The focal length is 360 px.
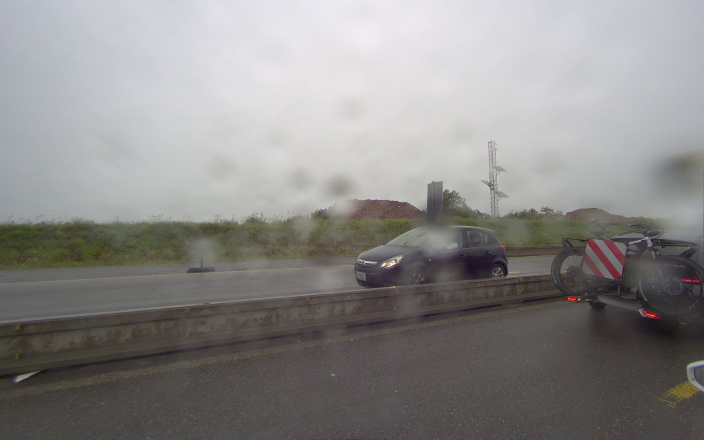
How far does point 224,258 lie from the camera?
14.8 meters

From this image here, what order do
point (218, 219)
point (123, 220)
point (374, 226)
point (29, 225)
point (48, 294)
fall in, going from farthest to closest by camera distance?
point (374, 226)
point (218, 219)
point (123, 220)
point (29, 225)
point (48, 294)

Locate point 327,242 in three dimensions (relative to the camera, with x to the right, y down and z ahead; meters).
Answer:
(-1.65, 1.14, 21.68)

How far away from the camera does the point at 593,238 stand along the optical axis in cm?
486

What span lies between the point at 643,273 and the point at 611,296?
450 millimetres

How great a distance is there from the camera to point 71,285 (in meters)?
8.04

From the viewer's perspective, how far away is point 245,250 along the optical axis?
18692 mm

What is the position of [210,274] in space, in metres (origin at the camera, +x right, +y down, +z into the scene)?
(-4.01, 1.38, 10.02)

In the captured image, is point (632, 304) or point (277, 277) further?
point (277, 277)

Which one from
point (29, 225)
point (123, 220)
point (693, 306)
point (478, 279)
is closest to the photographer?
point (693, 306)

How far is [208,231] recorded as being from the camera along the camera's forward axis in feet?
64.8

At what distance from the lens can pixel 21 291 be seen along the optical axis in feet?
24.2

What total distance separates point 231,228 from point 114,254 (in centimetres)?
679

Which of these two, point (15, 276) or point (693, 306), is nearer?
point (693, 306)

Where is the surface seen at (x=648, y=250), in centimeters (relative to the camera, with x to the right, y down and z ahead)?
(367, 33, 451)

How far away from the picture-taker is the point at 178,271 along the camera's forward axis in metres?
10.4

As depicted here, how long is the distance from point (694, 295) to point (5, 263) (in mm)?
18466

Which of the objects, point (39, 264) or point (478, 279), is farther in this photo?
point (39, 264)

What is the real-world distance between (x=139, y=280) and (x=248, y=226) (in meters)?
12.7

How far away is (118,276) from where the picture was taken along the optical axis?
9.32 m

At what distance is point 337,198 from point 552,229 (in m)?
34.4

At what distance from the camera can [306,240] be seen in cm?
2146

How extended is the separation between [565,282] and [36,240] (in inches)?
783
